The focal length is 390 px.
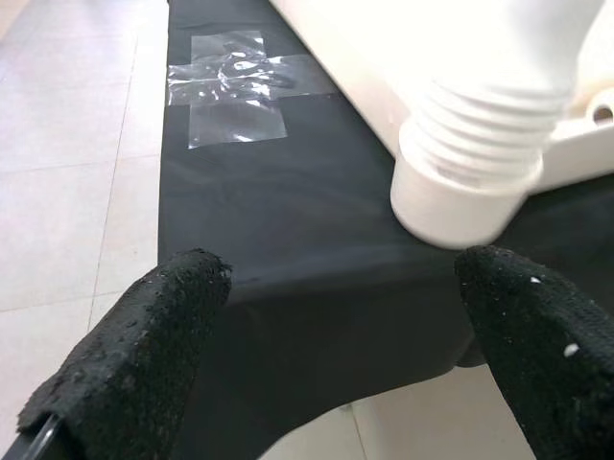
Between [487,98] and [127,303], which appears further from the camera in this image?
[487,98]

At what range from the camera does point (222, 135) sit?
0.731 feet

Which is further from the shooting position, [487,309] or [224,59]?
[224,59]

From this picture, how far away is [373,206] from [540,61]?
3.44 inches

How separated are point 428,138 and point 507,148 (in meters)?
0.029

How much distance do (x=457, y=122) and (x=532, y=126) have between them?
2.5 centimetres

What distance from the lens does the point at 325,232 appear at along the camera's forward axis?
0.176 m

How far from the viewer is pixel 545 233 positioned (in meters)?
0.176

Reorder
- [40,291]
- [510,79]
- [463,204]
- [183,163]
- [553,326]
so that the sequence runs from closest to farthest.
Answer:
[553,326]
[510,79]
[463,204]
[183,163]
[40,291]

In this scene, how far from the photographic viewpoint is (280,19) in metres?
0.328

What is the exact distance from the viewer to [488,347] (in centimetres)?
8.5

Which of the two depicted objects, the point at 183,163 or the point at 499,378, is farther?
the point at 183,163

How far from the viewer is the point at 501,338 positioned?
8.0 centimetres

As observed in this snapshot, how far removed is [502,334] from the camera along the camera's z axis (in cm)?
7.9

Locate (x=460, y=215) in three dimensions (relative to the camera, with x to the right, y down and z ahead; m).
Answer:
(0.063, -0.007, 0.163)

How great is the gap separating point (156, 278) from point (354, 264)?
0.333 feet

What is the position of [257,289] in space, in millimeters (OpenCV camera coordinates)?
(-21, 24, 158)

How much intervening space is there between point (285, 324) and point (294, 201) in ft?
0.190

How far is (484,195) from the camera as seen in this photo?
15.4 cm

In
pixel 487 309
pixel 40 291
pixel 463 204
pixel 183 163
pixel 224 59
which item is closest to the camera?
pixel 487 309

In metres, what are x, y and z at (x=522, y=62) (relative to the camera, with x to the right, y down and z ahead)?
(0.068, -0.054, 0.124)

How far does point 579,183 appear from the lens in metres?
0.198

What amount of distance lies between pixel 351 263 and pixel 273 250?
34 mm
